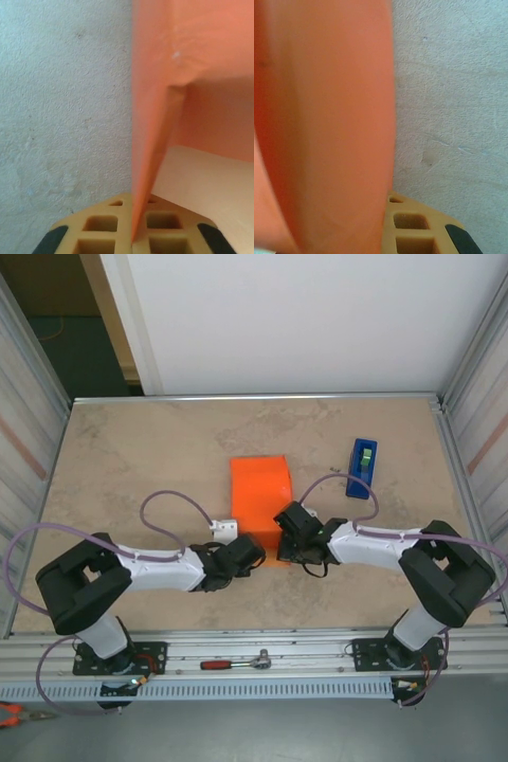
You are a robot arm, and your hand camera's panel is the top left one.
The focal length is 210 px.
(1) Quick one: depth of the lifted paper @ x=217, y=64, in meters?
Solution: ~0.109 m
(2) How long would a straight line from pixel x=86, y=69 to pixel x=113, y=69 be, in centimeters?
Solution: ~1.4 cm
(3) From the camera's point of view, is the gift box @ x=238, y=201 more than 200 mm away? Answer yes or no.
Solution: No
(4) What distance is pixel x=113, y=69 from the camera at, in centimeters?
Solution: ~10.7 cm
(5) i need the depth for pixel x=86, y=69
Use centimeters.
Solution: ~10.6 cm
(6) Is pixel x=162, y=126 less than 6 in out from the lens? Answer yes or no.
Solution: Yes
